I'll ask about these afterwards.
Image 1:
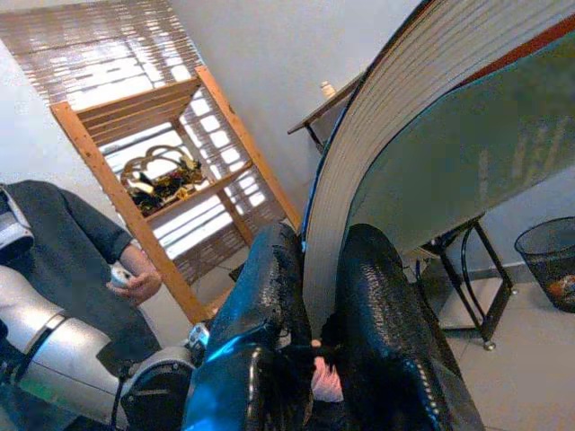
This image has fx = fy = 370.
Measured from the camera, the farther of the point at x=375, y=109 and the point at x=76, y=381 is the point at x=76, y=381.
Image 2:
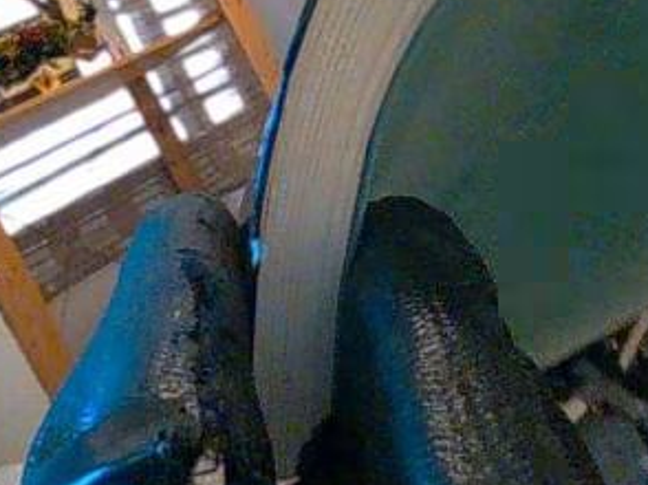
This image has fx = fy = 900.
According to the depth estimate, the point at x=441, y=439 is 6.5 cm from the camera.
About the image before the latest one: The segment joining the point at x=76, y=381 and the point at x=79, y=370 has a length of 0.9 cm.
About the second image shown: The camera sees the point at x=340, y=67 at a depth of 6.9 cm.
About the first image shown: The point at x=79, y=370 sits 30.8 cm from the camera.
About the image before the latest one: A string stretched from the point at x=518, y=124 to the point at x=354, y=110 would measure 6.7 cm.
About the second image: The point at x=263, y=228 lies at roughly 7.4 cm from the camera.
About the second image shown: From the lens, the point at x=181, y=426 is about 6.1 cm away.
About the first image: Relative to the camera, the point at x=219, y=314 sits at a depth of 6.7 cm.
